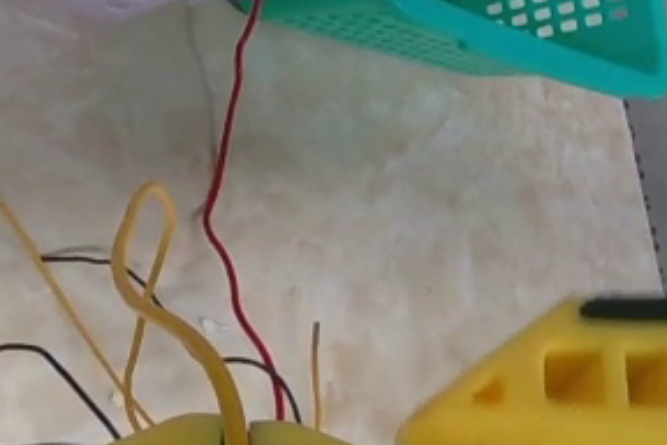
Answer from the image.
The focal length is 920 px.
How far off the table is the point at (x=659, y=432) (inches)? 8.6
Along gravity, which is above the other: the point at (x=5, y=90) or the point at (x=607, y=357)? point at (x=607, y=357)
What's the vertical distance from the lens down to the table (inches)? 11.3
